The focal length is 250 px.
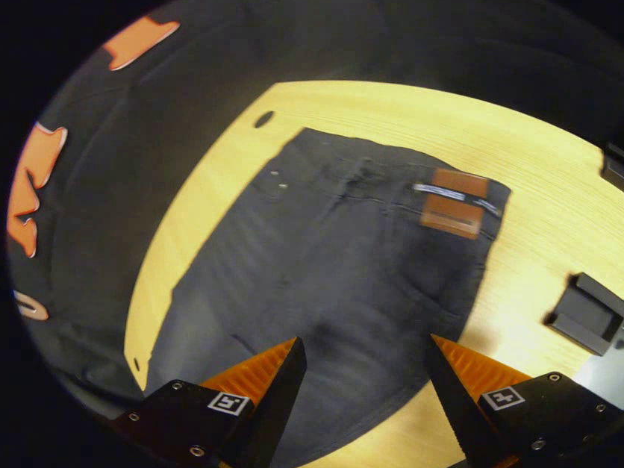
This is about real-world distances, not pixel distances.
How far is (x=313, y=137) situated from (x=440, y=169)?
0.696 ft

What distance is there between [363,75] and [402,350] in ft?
2.56

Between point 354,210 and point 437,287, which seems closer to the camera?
point 437,287

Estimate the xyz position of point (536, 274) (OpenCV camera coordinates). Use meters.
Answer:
(0.181, 0.037, 0.130)

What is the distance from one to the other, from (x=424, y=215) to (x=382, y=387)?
165 millimetres

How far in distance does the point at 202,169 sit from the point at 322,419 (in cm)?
57.9

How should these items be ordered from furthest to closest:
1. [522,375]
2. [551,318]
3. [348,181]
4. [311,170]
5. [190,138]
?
[190,138], [311,170], [348,181], [551,318], [522,375]

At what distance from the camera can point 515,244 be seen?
14.9 cm

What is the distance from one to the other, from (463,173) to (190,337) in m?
0.43

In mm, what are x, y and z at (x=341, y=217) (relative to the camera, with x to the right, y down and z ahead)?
(28, -18, 228)

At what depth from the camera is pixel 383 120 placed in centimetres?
27.9

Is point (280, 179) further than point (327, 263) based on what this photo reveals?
Yes

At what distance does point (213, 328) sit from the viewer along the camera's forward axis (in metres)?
0.29

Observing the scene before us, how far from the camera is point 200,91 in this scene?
14.63 inches

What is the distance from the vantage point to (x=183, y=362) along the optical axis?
1.043ft

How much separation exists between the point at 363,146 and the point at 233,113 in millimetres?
398

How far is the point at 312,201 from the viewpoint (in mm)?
267

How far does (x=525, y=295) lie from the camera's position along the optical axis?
0.426 ft

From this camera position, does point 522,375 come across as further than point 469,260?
No

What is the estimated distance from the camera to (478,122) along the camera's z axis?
20.5 centimetres

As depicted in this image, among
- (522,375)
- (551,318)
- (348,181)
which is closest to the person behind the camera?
(522,375)

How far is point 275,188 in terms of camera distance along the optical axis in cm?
32.0

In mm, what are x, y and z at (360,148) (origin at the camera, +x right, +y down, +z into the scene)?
(55, -118, 271)
